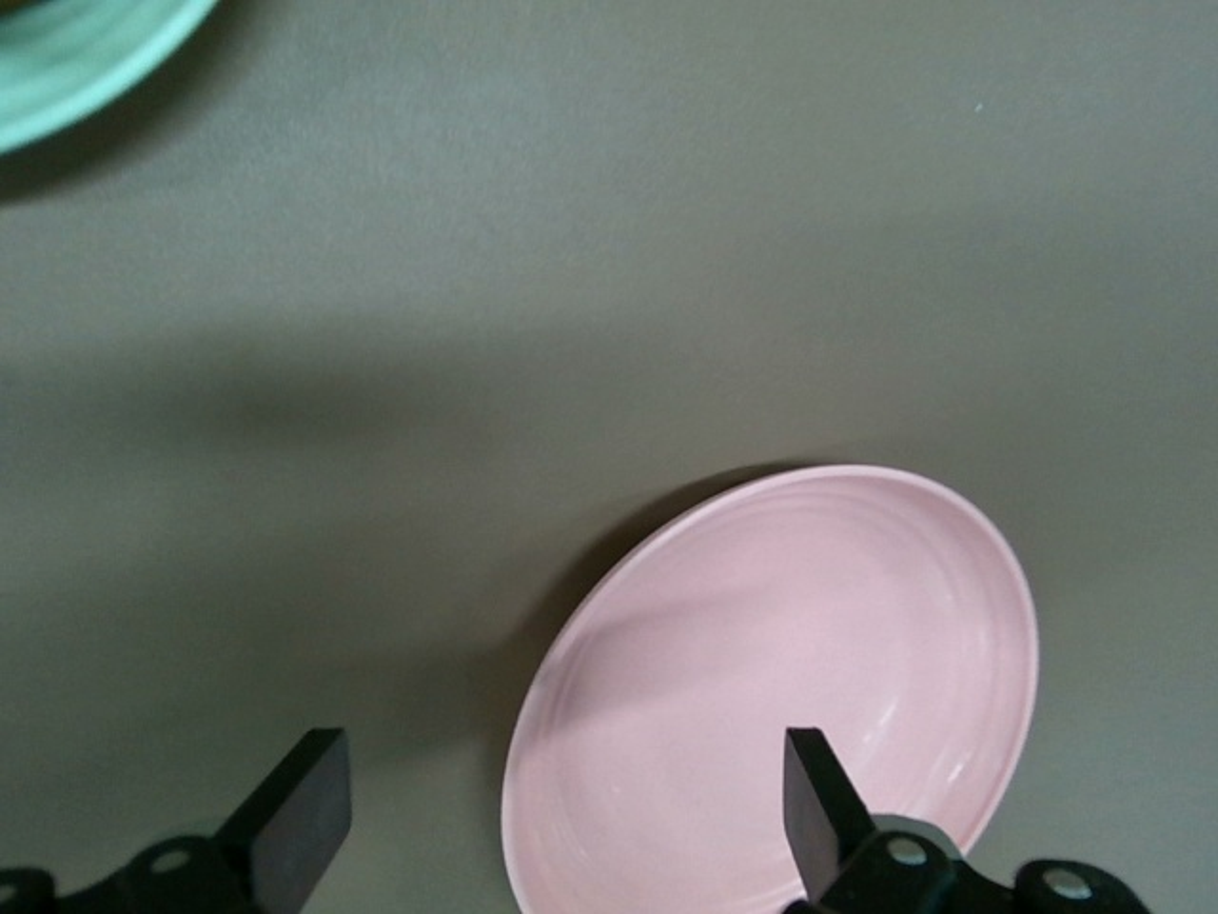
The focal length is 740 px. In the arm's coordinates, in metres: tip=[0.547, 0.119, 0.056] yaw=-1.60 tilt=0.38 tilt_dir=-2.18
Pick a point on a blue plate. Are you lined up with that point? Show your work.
Blue plate: pixel (73, 56)
Spot straight below the gripper: (514, 616)
Gap right in the picture: about -0.083 m
Gap up in the picture: about 0.145 m
Picture right, in the arm's axes = (cos(yaw), sin(yaw)) = (cos(-1.60), sin(-1.60)) = (-0.029, -1.000)
Picture up, in the arm's axes = (-sin(yaw), cos(yaw)) = (1.000, -0.029)
Move = gap right * picture right + gap up * picture up = -0.083 * (-0.029, -1.000) + 0.145 * (1.000, -0.029) = (0.147, 0.079) m
New position = tip + move = (0.547, 0.119) + (0.147, 0.079) = (0.694, 0.198) m
Distance to move = sqrt(0.147^2 + 0.079^2) = 0.167 m
Lined up (within 0.02 m)? 0.167 >= 0.02, so no
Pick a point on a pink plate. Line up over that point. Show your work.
Pink plate: pixel (847, 600)
Spot straight below the gripper: (514, 616)
Gap right in the picture: about 0.116 m
Gap up in the picture: about -0.014 m, ignoring height (the point only appears above the landing spot because of the viewpoint)
Picture right, in the arm's axes = (cos(yaw), sin(yaw)) = (cos(-1.60), sin(-1.60)) = (-0.029, -1.000)
Picture up, in the arm's axes = (-sin(yaw), cos(yaw)) = (1.000, -0.029)
Move = gap right * picture right + gap up * picture up = 0.116 * (-0.029, -1.000) + (-0.014) * (1.000, -0.029) = (-0.017, -0.116) m
New position = tip + move = (0.547, 0.119) + (-0.017, -0.116) = (0.530, 0.003) m
Distance to move = sqrt((-0.017)^2 + (-0.116)^2) = 0.117 m
Already lined up (within 0.02 m)? 0.117 >= 0.02, so no
